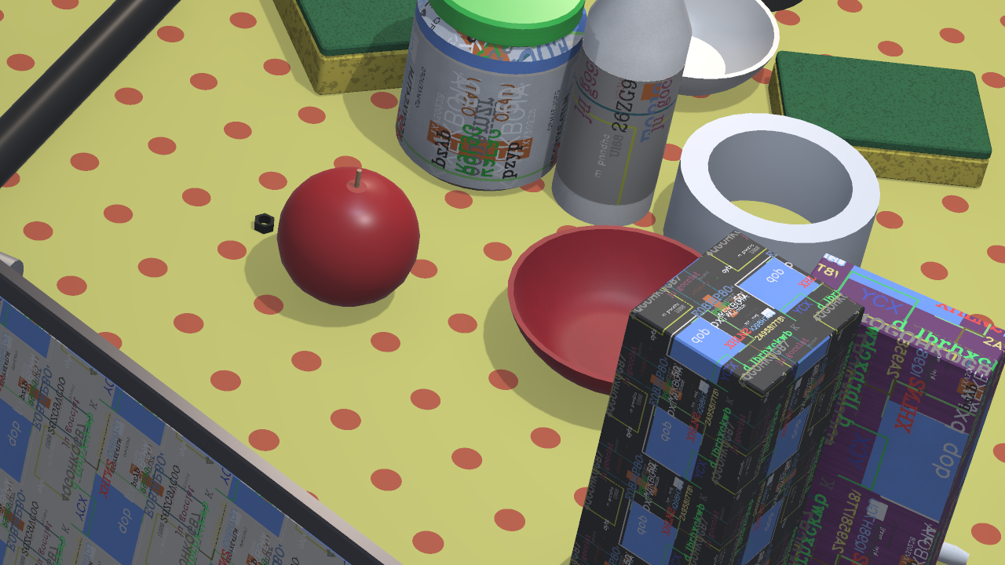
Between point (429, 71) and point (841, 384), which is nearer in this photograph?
point (841, 384)

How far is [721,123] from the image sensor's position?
173.0 cm

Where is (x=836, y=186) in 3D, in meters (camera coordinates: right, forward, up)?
(0.174, 1.729, 0.050)

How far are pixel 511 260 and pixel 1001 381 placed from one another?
0.26 metres

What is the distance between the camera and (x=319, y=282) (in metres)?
1.61

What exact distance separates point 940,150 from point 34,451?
651mm

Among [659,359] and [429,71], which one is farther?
[429,71]

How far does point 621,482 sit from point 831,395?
9.9 centimetres

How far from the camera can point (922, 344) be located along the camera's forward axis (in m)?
1.43

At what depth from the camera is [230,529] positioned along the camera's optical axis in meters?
1.24

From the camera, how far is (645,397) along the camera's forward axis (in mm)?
1405

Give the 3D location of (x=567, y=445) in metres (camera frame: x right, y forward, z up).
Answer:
(0.031, 1.596, -0.079)

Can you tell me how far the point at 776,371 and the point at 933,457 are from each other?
12.6 cm

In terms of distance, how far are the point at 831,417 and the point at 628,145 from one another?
0.928 ft

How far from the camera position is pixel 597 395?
5.338 ft

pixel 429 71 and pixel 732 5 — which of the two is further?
pixel 732 5

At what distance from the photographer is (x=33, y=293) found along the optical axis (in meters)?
1.28

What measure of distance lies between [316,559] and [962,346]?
0.35m

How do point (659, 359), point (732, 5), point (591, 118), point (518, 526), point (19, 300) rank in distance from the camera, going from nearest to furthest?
point (19, 300) < point (659, 359) < point (518, 526) < point (591, 118) < point (732, 5)

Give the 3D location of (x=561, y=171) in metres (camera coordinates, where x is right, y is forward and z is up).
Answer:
(0.031, 1.724, 0.058)

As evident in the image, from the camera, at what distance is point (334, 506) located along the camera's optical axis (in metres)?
1.54

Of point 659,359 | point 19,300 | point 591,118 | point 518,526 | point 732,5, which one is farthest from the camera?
point 732,5

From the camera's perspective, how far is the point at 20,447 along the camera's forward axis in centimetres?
130.9
